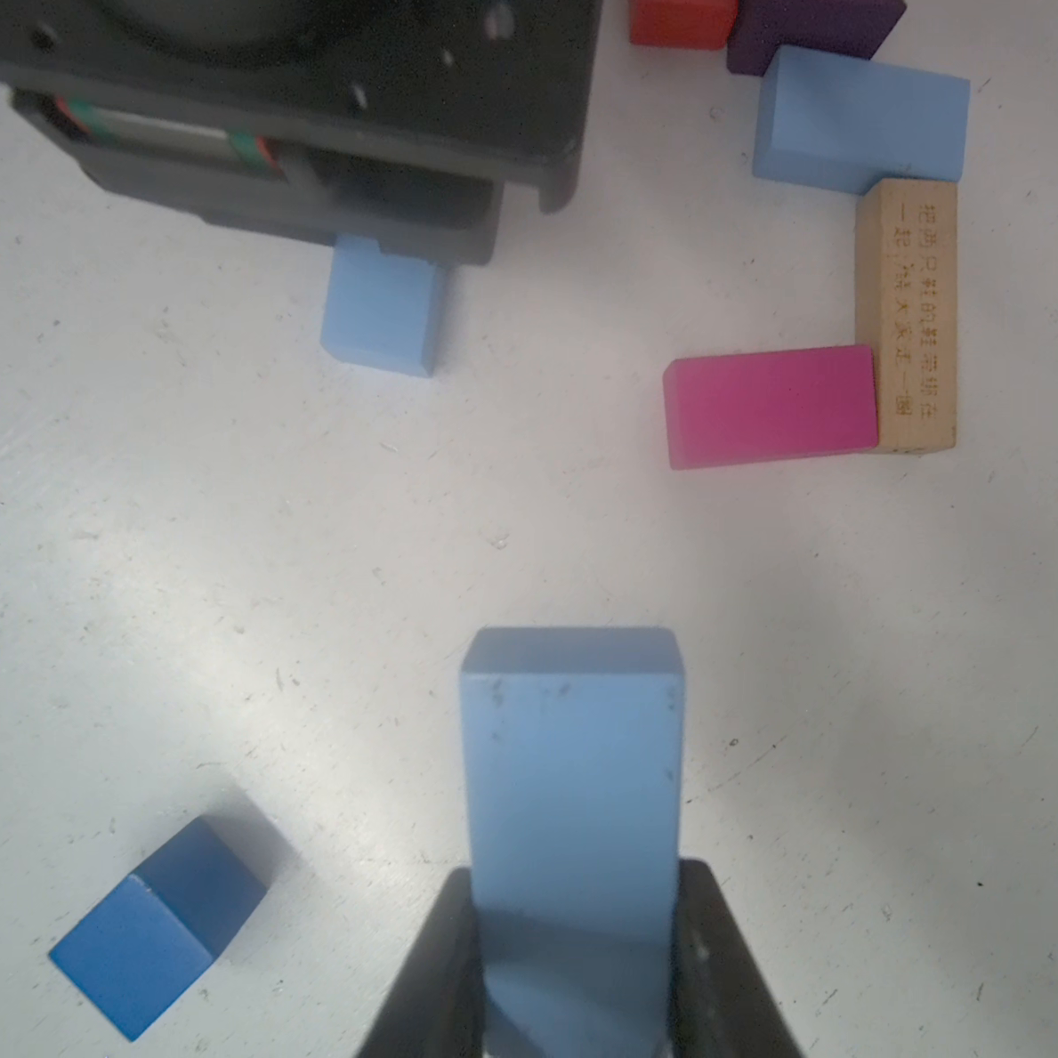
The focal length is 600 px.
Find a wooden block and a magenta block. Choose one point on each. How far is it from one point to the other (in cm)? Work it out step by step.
Wooden block: pixel (905, 269), depth ≈ 17.3 cm
Magenta block: pixel (771, 407), depth ≈ 16.7 cm
Difference in the image plane ≈ 5.6 cm
Depth difference = 17.3 - 16.7 = 0.6 cm
Straight-line distance = √(difference in the image plane² + depth difference²) = √(5.6² + 0.6²) = 5.6 cm
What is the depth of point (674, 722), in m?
0.072
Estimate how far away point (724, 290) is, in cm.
18.5
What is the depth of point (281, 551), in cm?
17.5
